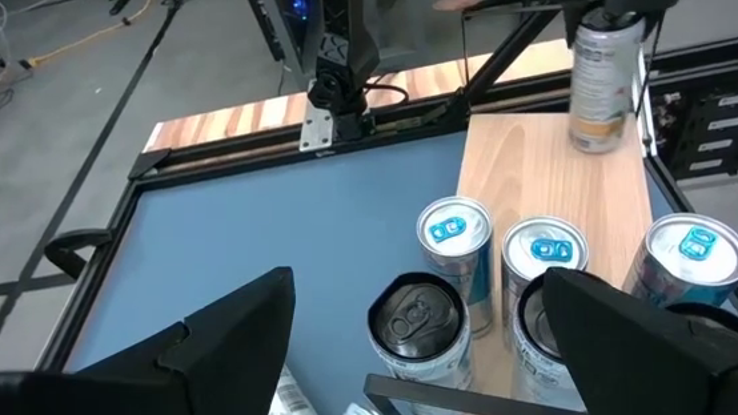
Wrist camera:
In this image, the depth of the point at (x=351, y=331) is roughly 46.9 centimeters.
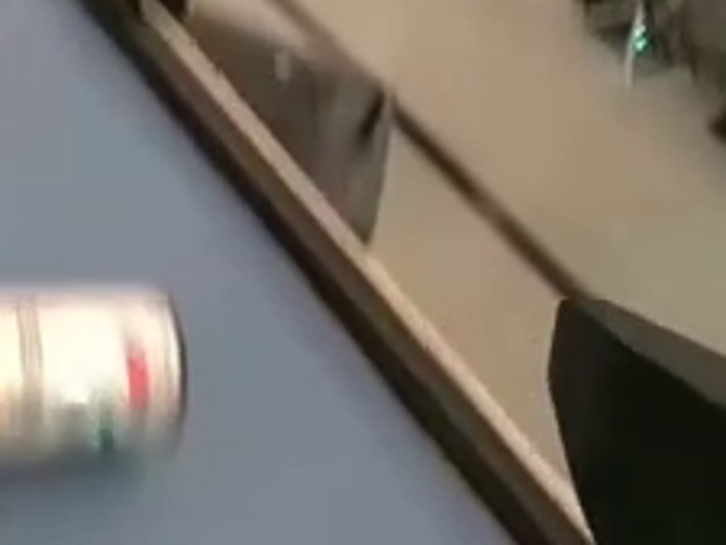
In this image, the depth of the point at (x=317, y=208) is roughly 52.4 centimeters.
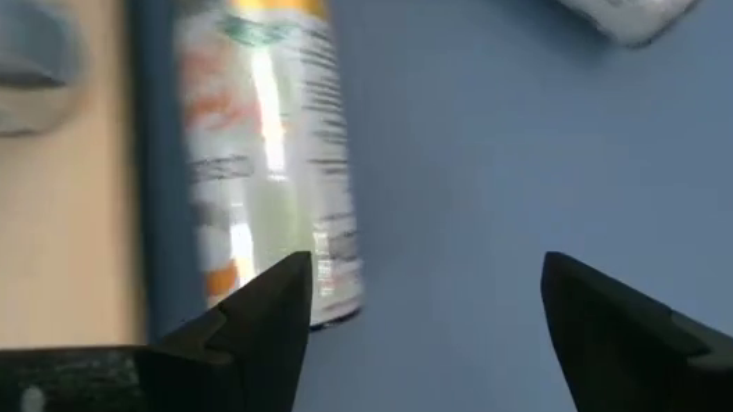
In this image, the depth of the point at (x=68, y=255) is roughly 16.4 centimeters.
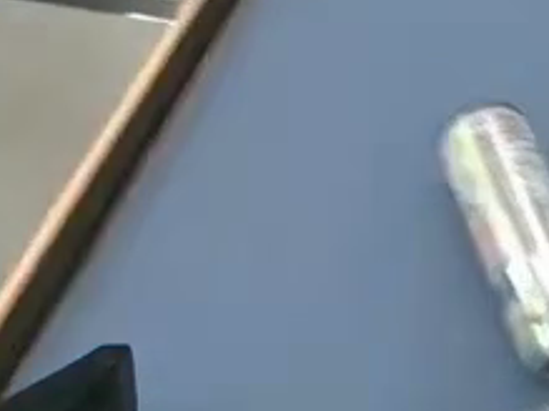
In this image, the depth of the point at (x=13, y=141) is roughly 189.6 centimeters.
